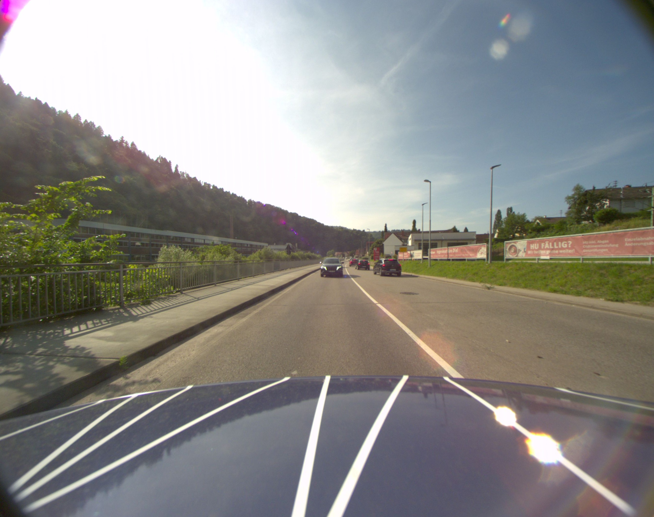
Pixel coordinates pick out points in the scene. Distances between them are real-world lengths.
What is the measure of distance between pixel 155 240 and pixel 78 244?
7352 centimetres

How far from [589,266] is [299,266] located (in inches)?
1103

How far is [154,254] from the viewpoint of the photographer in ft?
234

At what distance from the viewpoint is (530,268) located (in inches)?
409

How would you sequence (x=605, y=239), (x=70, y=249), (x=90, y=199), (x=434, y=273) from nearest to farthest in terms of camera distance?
1. (x=90, y=199)
2. (x=70, y=249)
3. (x=605, y=239)
4. (x=434, y=273)

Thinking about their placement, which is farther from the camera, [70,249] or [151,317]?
[70,249]

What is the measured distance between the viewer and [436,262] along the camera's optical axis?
60.5ft

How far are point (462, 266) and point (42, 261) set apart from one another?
58.1ft

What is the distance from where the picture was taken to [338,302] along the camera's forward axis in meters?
8.63

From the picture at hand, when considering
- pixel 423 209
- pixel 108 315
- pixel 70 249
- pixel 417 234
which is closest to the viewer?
pixel 108 315

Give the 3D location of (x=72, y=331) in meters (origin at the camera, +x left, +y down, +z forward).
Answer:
(5.10, 1.39, 4.57)

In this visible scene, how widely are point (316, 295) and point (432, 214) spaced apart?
1529cm

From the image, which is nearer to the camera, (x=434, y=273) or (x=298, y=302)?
(x=298, y=302)

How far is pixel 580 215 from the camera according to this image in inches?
2012

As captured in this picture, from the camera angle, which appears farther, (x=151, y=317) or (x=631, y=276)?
(x=631, y=276)

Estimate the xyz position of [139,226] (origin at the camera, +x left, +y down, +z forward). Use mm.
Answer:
(50270, -9294, 61014)

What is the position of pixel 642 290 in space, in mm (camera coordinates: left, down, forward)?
(-8804, 826, 6443)

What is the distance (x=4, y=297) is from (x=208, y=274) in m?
6.41

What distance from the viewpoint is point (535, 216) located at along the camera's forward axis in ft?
214

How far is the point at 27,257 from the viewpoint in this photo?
476 centimetres

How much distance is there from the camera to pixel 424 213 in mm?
23943

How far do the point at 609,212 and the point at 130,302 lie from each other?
7382 centimetres

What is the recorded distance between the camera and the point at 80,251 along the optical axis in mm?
6623
